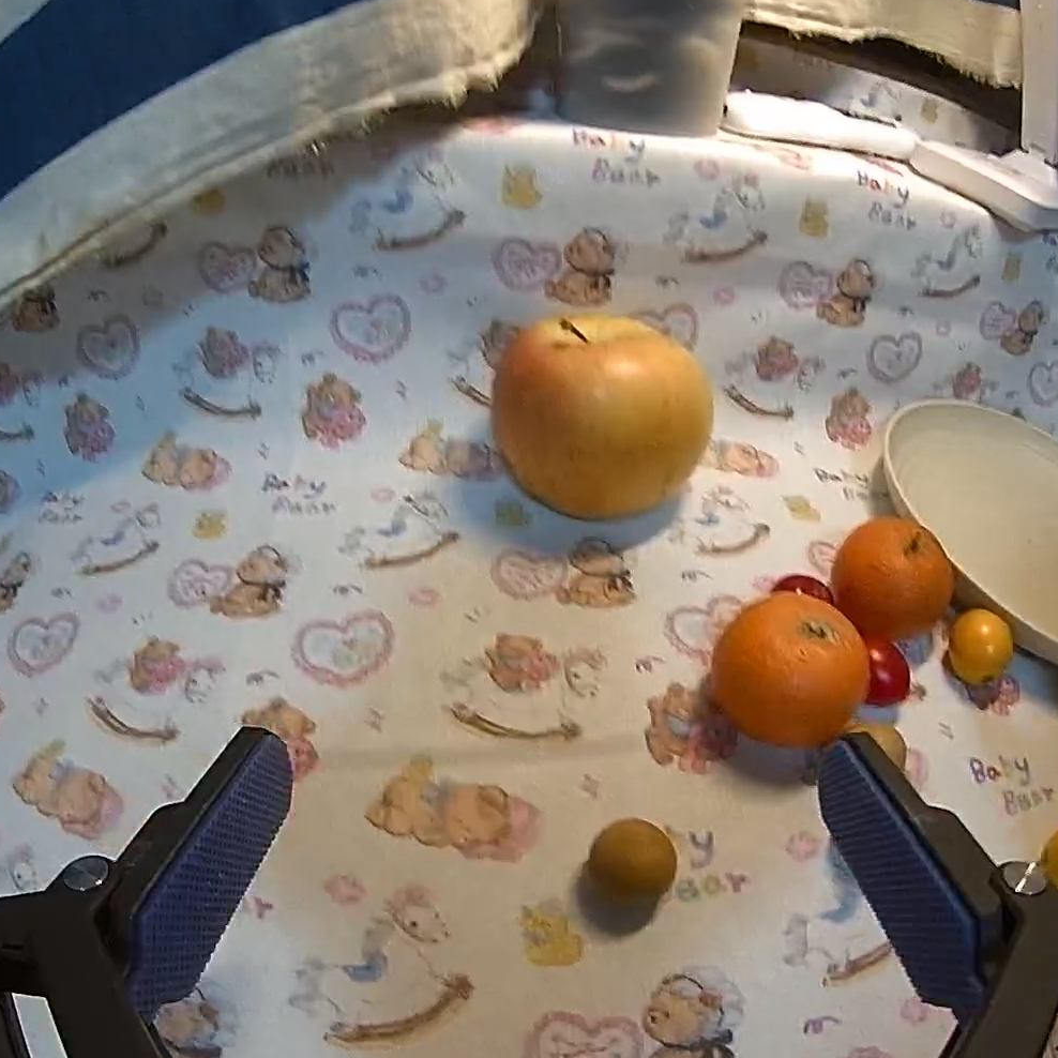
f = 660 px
> Ignoring the half of the frame that the small yellow fruit at 978,652 is in, which half remains to look at, left or right?
Left
> Would lifting the small yellow fruit at 978,652 straight up in the picture leave it on the left side of the image?
No
> A hand reaching in from which edge of the photo is less likely to knock the cream plate at 1043,541, left or right?
Left
